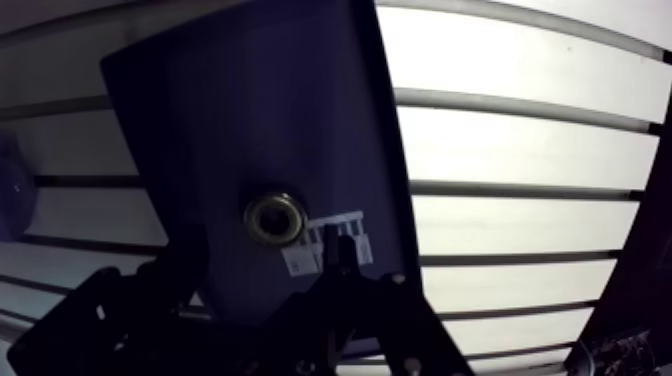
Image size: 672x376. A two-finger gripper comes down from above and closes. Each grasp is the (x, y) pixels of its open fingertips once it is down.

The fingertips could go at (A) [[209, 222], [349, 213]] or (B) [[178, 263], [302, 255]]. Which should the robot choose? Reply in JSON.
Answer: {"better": "A", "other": "misses"}

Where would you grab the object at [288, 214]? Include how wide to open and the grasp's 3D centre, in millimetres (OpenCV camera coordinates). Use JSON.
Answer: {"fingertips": [[227, 206], [325, 230]], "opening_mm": 55, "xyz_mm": [-30, 11, 206]}

